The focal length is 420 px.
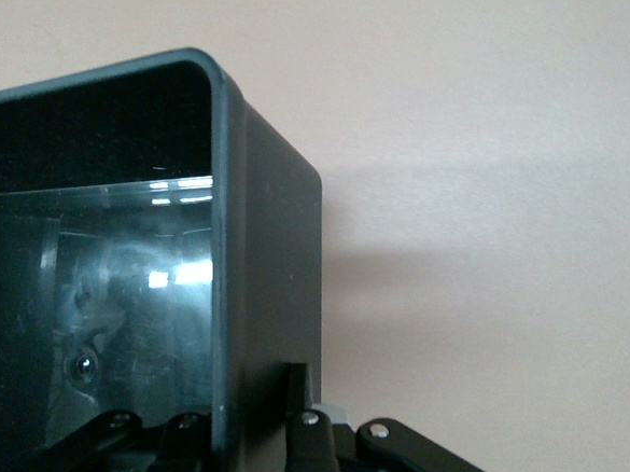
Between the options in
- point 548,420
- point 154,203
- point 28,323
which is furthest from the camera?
point 548,420

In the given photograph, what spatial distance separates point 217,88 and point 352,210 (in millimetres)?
221

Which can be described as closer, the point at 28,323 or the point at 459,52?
the point at 28,323

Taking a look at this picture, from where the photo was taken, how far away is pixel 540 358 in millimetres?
302

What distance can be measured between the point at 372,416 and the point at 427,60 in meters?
0.276

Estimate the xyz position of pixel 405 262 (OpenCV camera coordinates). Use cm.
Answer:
(6.8, 2.0, 31.7)

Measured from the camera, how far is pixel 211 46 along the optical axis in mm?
344

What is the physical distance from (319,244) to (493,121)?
0.186 metres

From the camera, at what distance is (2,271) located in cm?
27.6

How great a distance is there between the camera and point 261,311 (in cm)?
12.8

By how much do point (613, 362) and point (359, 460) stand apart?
0.273 metres

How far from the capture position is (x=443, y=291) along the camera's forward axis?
313 millimetres

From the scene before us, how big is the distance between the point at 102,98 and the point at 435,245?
0.806 ft

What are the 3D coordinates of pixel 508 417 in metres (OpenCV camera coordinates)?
(0.142, 0.133, 0.307)

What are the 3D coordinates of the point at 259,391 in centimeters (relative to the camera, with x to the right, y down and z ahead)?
(-1.7, 4.6, 12.3)

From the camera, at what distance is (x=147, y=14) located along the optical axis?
0.355 metres

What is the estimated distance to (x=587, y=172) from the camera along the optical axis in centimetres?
29.5

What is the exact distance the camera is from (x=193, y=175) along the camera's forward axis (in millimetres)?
232

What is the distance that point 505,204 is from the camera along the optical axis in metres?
0.304

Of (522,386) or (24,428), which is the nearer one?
(24,428)

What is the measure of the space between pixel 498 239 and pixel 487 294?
0.041 metres

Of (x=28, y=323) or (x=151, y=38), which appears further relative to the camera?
(x=151, y=38)

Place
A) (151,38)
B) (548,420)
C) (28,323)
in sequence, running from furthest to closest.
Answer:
(151,38)
(548,420)
(28,323)
